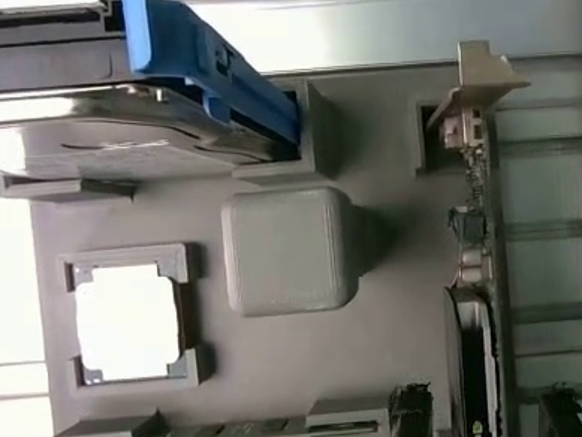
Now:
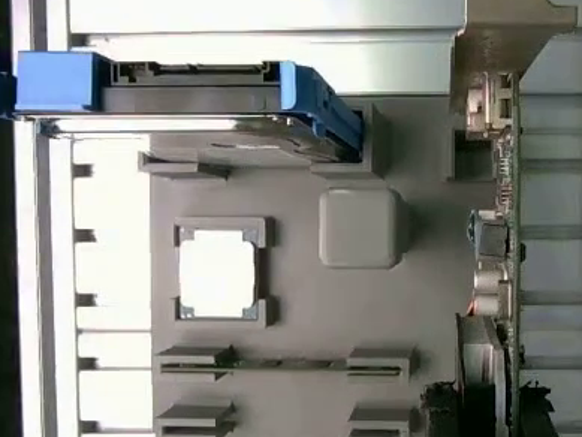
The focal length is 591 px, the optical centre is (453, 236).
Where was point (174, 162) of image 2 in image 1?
[49, 180]
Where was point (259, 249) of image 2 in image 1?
[180, 284]
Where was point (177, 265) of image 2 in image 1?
[74, 316]
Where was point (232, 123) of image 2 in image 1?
[68, 104]
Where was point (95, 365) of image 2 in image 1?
out of view
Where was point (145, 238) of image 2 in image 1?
[33, 282]
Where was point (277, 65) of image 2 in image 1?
[120, 1]
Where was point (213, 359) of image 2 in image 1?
[130, 436]
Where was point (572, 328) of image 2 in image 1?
out of view
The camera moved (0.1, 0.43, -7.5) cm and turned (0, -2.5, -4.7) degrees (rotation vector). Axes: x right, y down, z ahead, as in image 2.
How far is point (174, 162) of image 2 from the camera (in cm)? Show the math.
In image 1: (49, 180)
Lens distortion: small
Without the rotation = (49, 180) rotated by (0, 2.5, 4.7) degrees = (91, 151)
Parallax in x = 91 - 174 = -83 px
Pixels from centre = 91 - 453 = -362 px
Depth = (focal length * move right - pixels from centre * move ahead) / parallax = (591 * 0.1 - (-362) * (-7.5)) / (-83) = (59.1 - 2715) / (-83) = -2655.9 / (-83) = 32.0 cm
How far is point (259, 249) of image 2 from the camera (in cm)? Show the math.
In image 1: (180, 284)
Lens distortion: small
Without the rotation = (180, 284) rotated by (0, 2.5, 4.7) degrees = (208, 262)
Parallax in x = 208 - 259 = -51 px
Pixels from centre = 208 - 453 = -245 px
Depth = (focal length * move right - pixels from centre * move ahead) / parallax = (591 * 0.1 - (-245) * (-7.5)) / (-51) = (59.1 - 1837.5) / (-51) = -1778.4 / (-51) = 34.9 cm
